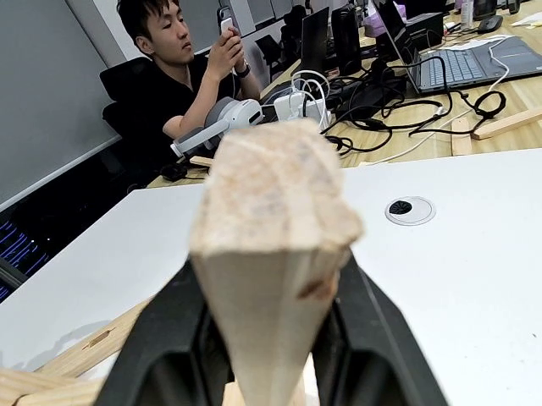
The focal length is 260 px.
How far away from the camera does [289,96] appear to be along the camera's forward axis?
0.580 meters

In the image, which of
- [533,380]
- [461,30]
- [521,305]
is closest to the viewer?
[533,380]

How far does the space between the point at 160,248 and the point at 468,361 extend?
0.421 meters

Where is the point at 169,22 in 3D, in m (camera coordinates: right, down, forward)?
(-0.338, -0.656, 0.864)

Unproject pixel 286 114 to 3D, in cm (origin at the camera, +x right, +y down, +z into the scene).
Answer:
(3.8, -23.9, 59.7)

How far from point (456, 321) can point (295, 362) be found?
0.675 feet

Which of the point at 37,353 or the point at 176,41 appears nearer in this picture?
the point at 37,353

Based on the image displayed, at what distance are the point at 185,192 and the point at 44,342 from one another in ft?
1.116

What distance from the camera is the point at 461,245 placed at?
0.835 feet

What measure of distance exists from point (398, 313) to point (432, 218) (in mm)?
274

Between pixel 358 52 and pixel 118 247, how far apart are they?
2.788ft

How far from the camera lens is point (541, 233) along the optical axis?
0.234m

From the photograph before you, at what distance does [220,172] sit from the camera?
0.065 metres

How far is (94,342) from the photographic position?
0.325 metres

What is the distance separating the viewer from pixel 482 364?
0.601 feet

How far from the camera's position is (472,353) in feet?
0.624

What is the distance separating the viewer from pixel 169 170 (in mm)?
690

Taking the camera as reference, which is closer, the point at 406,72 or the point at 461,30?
the point at 406,72

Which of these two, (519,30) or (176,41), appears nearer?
(519,30)

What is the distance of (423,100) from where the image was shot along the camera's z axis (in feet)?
1.656

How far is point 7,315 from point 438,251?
691 millimetres

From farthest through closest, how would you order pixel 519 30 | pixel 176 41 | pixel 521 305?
pixel 176 41 > pixel 519 30 > pixel 521 305

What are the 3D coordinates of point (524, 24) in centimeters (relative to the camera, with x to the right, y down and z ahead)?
(65.3, -49.6, 63.0)
